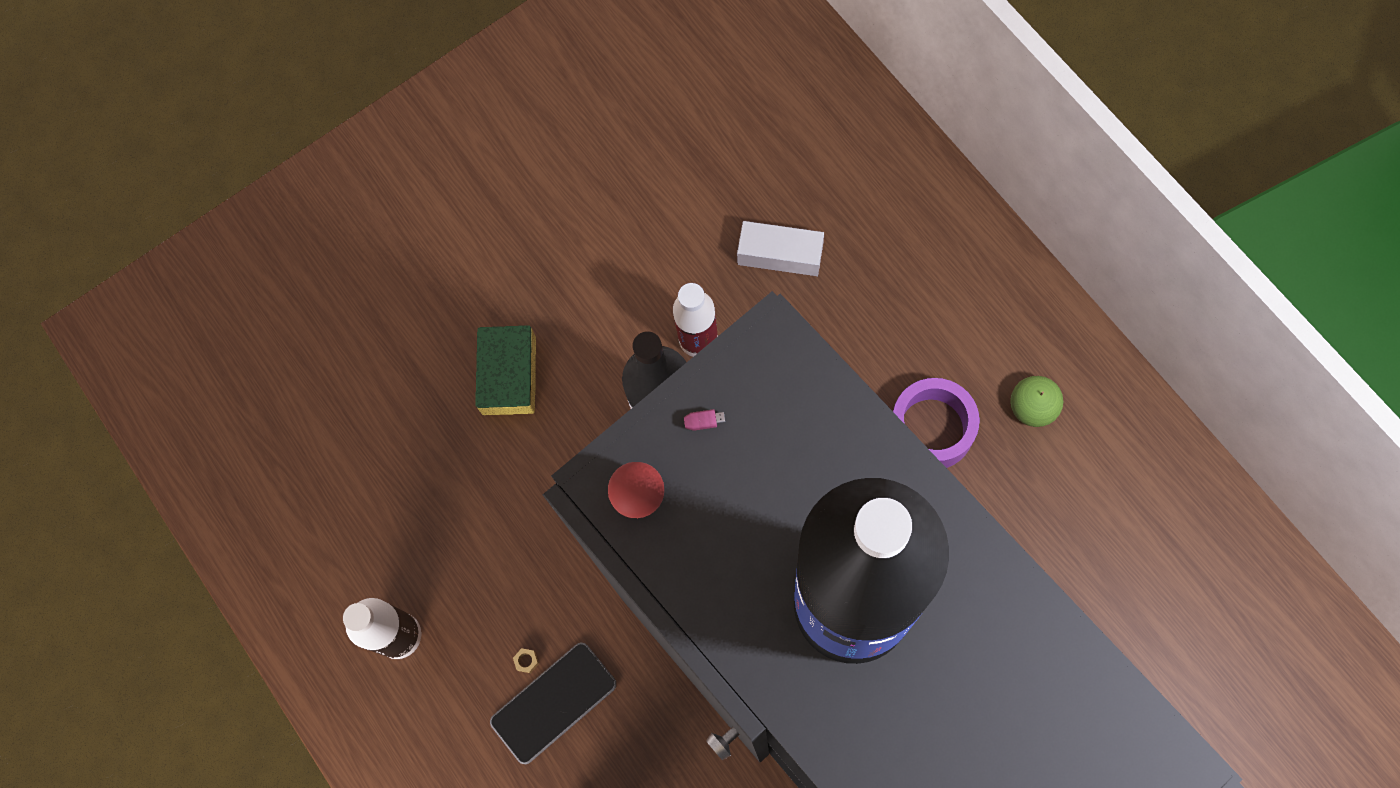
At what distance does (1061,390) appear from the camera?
5.565 ft

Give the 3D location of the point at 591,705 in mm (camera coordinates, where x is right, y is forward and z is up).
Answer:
(-126, 1611, -362)

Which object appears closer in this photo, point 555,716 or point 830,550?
point 830,550

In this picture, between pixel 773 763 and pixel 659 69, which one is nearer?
pixel 773 763

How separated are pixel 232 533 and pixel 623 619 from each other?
0.496m

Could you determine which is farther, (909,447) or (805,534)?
(909,447)

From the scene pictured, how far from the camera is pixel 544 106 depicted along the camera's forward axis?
1.843m

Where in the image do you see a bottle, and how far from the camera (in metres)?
(867,568), 0.766 metres

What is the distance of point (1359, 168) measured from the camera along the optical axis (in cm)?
217.7

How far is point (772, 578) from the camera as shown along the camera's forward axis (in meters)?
1.047

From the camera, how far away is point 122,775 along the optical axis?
246.6cm

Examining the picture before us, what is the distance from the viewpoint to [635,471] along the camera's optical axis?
1.034 metres

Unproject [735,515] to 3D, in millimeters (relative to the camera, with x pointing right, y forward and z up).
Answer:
(27, 1062, -93)

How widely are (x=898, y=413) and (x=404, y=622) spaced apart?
0.625 meters

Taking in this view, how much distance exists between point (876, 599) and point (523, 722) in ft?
3.014

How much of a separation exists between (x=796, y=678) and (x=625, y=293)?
32.59 inches

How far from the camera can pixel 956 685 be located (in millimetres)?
1017

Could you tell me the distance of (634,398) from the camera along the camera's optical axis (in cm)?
151.9
